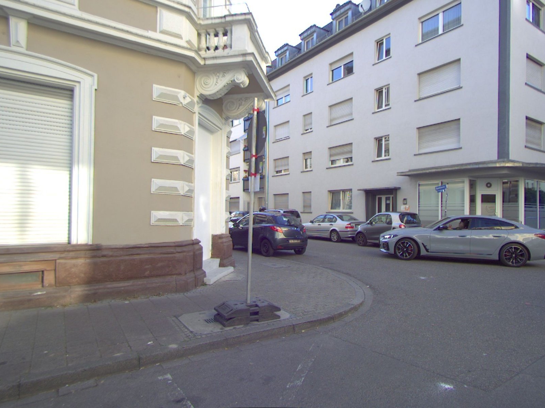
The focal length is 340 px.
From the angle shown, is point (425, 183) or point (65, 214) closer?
point (65, 214)

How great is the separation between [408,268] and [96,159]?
301 inches

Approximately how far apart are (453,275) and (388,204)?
11512mm

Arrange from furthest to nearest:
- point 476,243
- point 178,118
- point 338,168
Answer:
point 338,168
point 476,243
point 178,118

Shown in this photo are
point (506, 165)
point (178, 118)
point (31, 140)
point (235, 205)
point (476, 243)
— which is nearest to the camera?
point (31, 140)

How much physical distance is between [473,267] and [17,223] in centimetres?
1029

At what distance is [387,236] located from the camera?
10967mm

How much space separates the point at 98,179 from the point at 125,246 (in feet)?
3.76

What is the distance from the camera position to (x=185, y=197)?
21.2 feet

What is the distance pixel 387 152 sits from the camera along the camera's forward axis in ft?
61.4

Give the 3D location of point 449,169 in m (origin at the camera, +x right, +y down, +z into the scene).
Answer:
(8.30, -1.55, 15.92)

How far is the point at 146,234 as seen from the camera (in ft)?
19.1

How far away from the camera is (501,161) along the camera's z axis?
544 inches

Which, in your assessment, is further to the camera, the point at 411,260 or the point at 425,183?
the point at 425,183

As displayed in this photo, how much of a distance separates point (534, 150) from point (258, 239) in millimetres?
14006

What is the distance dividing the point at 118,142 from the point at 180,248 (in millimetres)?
2053

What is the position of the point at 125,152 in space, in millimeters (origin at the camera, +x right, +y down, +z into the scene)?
(-2489, -837, 5629)

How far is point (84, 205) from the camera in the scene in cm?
530

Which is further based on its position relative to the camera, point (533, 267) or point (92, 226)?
point (533, 267)

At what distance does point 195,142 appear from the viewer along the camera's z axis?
7387mm

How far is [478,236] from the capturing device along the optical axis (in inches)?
397

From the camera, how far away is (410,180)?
17.5 metres

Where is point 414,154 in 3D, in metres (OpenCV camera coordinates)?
(7.29, -2.46, 17.42)
